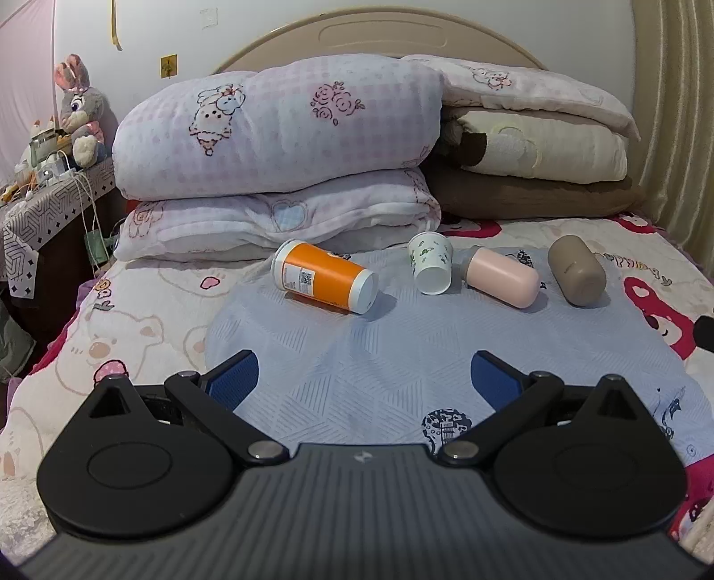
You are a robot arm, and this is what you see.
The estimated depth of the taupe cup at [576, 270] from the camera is 0.414m.
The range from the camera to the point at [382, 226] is 0.604m.
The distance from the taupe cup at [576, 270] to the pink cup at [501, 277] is 0.121m.
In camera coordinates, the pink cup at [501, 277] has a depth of 0.440m.
